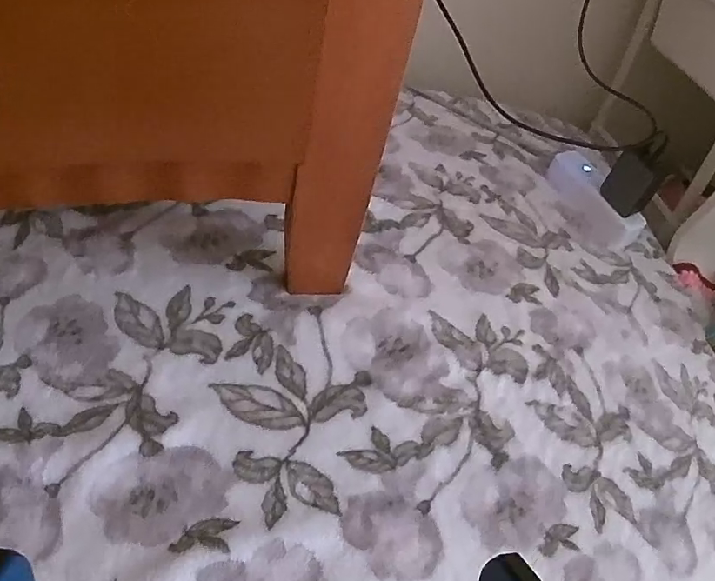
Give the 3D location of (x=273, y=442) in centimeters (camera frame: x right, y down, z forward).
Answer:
(-4.6, 8.4, 28.6)

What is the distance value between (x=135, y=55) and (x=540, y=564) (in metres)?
0.34

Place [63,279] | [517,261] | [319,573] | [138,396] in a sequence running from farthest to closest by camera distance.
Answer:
[517,261], [63,279], [138,396], [319,573]

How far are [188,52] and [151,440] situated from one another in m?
0.20

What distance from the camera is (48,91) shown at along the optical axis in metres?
0.21

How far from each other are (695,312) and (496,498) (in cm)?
34.8

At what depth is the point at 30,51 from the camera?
0.19 metres

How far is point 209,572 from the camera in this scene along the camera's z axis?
0.23 m

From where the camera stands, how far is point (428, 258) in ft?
1.35

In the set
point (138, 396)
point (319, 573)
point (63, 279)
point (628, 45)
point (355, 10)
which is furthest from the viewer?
point (628, 45)

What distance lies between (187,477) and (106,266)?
16.2cm

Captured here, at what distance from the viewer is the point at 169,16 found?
195 millimetres

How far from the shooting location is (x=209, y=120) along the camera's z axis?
0.24m

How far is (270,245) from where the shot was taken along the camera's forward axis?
381mm

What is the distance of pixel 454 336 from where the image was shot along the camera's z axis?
36.8 centimetres

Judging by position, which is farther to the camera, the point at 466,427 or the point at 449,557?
the point at 466,427

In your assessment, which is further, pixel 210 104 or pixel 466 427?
pixel 466 427

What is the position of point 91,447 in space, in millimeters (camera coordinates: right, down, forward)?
(-142, 82, 254)

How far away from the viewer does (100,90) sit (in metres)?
0.21

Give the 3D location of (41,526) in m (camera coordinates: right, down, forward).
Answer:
(-0.160, 0.118, 0.219)

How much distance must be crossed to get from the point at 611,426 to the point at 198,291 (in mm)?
308

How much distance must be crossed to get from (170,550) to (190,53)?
0.780 feet

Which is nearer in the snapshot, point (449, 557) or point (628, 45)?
point (449, 557)
